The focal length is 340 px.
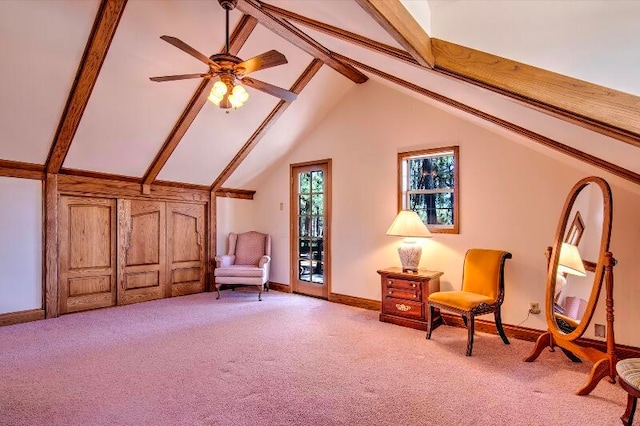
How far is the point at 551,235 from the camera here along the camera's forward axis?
11.3ft

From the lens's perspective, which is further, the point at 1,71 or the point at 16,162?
the point at 16,162

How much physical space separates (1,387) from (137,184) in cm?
314

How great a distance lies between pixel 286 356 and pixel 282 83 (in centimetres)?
332

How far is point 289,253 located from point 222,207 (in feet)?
4.92

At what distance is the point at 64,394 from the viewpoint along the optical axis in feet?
7.75

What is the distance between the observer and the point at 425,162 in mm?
4414

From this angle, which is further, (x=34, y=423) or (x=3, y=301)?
(x=3, y=301)

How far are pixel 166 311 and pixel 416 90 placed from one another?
4.09 meters

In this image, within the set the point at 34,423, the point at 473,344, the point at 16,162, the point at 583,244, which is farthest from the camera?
the point at 16,162

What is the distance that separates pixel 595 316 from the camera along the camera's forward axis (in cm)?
313

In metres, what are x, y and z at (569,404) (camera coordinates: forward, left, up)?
(2.25, -1.64, -1.26)

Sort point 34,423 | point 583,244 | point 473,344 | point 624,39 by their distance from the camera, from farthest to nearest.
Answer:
point 473,344, point 583,244, point 34,423, point 624,39

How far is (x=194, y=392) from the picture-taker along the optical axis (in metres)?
2.39

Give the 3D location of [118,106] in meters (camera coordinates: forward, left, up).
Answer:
(3.82, 2.25, 1.19)

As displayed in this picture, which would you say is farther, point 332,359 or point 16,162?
point 16,162

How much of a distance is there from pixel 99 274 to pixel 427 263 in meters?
4.38

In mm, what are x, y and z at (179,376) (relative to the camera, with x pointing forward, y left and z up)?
(2646, 1084, -1261)

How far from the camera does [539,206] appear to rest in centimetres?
350

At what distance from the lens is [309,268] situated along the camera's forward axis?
5.63 meters

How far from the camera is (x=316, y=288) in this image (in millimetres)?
5461

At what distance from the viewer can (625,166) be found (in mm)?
2404

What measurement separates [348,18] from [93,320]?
14.2ft
